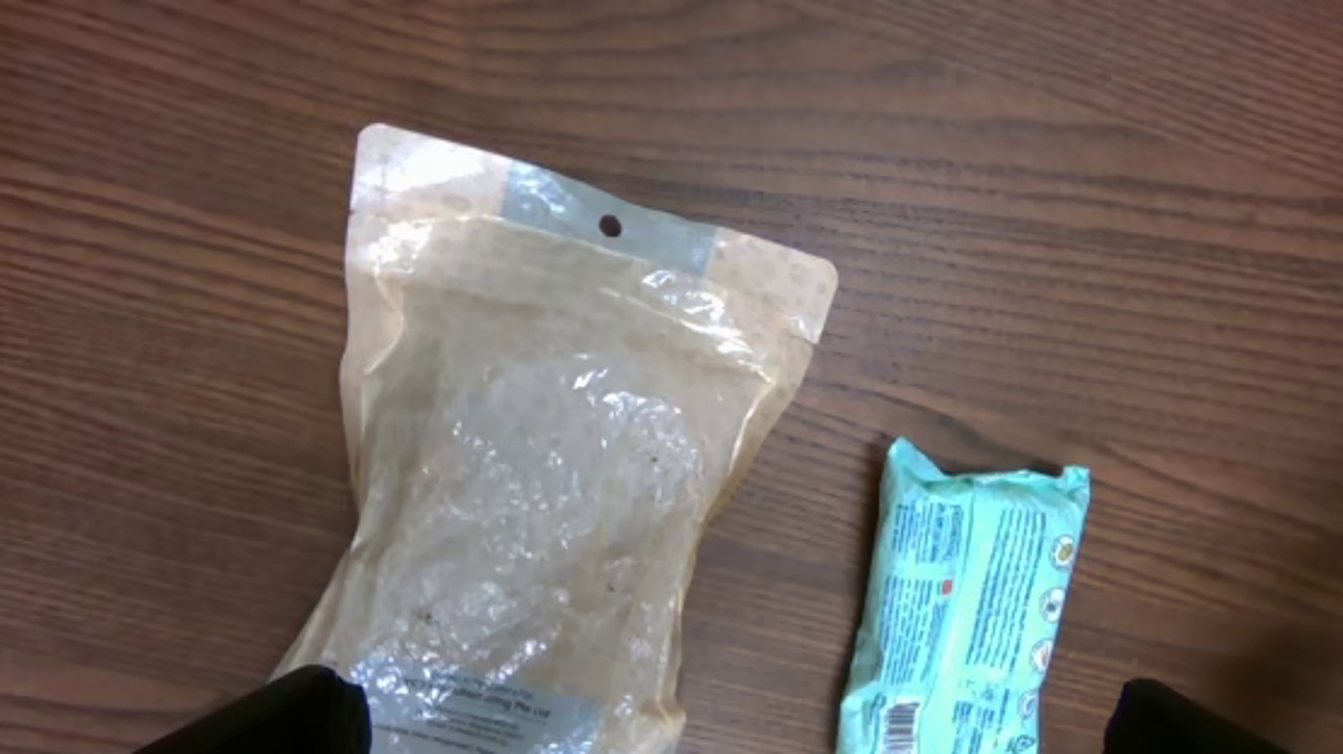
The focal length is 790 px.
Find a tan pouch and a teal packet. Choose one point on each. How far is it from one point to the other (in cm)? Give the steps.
Tan pouch: pixel (588, 329), depth ≈ 25.0 cm
Teal packet: pixel (979, 530), depth ≈ 27.5 cm
Gap across the image ≈ 14.9 cm
Depth gap = 27.5 - 25.0 = 2.5 cm
Distance = √(gap across the image² + depth gap²) = √(14.9² + 2.5²) = 15.1 cm
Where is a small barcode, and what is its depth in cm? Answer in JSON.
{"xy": [899, 738], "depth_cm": 28.8}
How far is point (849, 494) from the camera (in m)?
0.30
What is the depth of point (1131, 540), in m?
0.31
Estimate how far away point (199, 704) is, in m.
0.27
